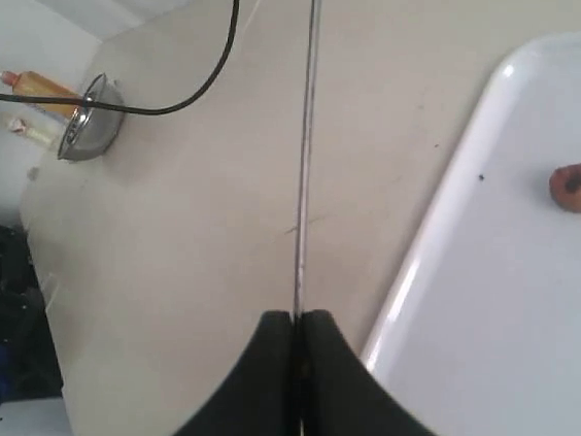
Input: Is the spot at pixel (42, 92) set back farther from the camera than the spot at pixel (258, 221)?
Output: yes
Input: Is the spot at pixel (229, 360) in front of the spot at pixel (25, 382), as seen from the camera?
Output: yes
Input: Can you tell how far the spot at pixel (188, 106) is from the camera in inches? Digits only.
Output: 34.0
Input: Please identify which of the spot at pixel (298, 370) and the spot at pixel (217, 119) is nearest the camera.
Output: spot at pixel (298, 370)
